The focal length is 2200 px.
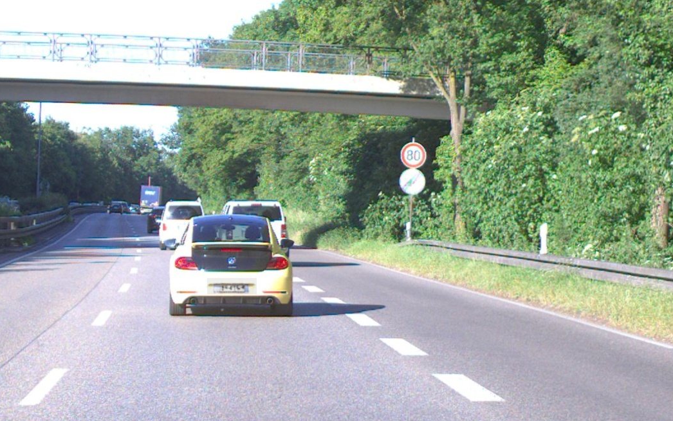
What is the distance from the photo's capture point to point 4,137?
77042 millimetres

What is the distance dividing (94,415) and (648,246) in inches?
813

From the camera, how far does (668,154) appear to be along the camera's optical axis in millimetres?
43048

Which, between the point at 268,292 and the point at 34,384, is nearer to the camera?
the point at 34,384

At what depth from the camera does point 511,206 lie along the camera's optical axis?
5646 cm

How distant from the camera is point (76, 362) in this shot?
22.8 meters

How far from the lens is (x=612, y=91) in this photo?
2219 inches

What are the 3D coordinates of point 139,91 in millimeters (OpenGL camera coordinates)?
(-6813, 4096, -76292)

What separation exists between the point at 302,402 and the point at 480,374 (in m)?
3.54

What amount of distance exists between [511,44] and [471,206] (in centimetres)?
1089

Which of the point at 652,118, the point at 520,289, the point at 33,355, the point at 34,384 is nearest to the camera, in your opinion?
the point at 34,384

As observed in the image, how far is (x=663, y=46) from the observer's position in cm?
4130

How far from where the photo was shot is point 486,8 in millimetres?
63525

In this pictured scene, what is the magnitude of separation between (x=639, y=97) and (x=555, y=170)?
869 centimetres

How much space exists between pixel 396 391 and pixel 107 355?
5.33 meters

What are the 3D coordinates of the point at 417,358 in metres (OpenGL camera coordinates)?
(0.89, -1.61, -24.13)

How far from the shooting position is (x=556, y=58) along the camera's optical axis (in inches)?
2720

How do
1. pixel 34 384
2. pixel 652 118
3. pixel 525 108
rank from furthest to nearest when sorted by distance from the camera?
pixel 525 108, pixel 652 118, pixel 34 384

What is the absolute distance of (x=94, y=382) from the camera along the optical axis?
2003cm

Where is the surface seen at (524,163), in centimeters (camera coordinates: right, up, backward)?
(475, 119, -5602)

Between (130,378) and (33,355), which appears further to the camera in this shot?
(33,355)

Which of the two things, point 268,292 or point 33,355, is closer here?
point 33,355

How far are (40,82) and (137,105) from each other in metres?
3.53
